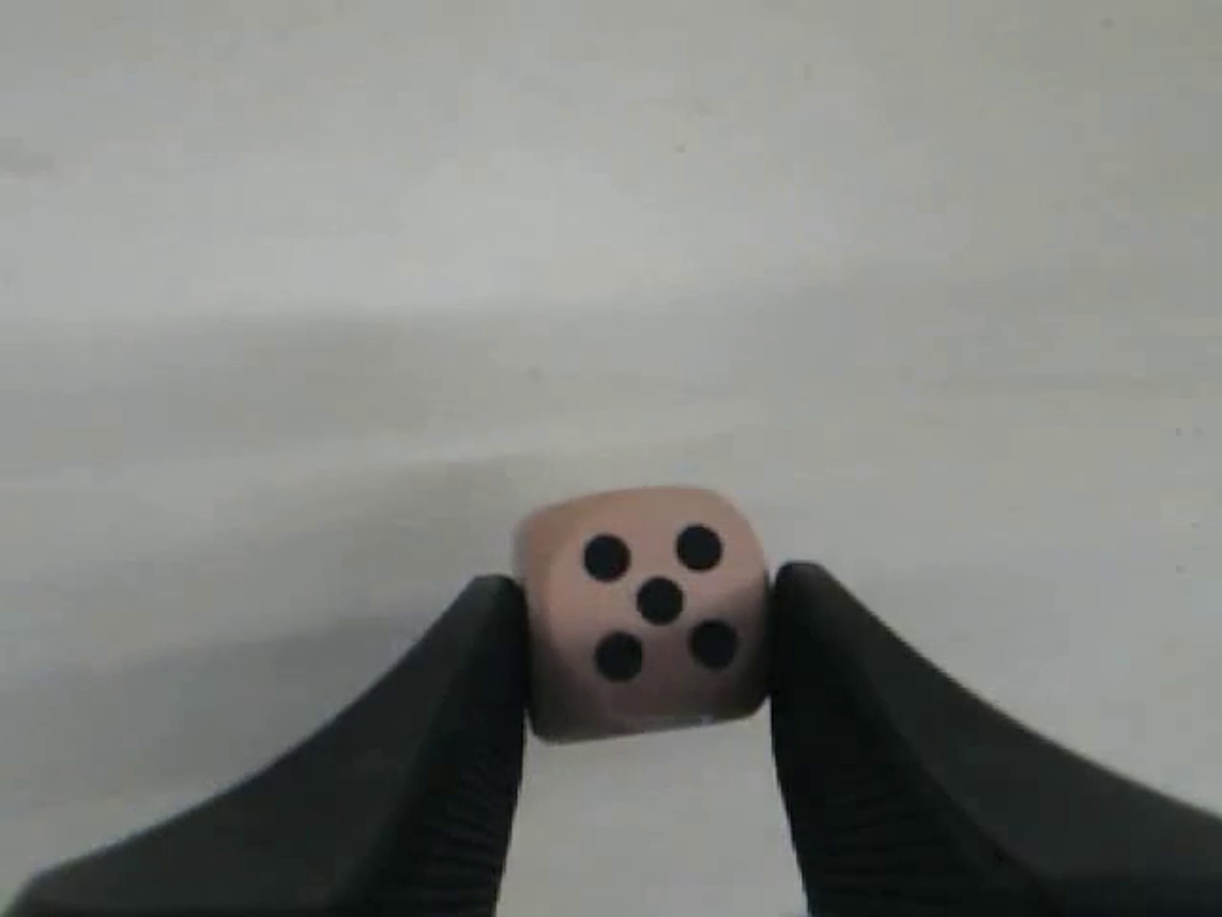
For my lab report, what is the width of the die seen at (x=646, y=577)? The die seen at (x=646, y=577): about 2.9 centimetres.
